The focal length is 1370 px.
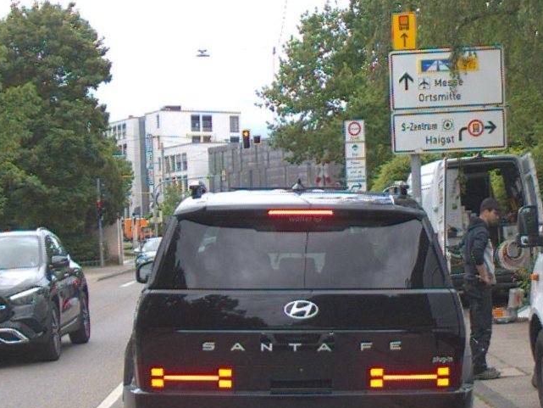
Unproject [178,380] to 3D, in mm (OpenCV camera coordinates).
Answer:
(-456, 822, 6687)

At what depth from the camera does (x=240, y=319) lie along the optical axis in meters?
6.68

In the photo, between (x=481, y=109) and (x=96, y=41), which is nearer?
(x=481, y=109)

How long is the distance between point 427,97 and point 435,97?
16cm

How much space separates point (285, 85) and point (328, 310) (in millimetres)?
57521

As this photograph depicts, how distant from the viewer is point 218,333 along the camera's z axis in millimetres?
6650

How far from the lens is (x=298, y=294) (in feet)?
22.1

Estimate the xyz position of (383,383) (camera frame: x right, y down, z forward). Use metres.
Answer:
(0.55, 0.84, 6.70)

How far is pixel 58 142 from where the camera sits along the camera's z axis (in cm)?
5893

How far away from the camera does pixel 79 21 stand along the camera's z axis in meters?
62.6

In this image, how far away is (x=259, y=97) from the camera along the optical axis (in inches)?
2521

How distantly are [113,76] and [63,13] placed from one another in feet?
11.6

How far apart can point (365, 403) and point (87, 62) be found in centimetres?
5525

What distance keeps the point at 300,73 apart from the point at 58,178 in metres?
12.7

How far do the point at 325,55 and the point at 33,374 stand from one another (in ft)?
165

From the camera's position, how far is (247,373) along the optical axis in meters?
6.45

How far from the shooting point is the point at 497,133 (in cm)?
2387

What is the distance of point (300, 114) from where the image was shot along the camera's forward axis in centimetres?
6684

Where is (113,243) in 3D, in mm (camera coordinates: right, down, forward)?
(-8906, 2164, 77371)
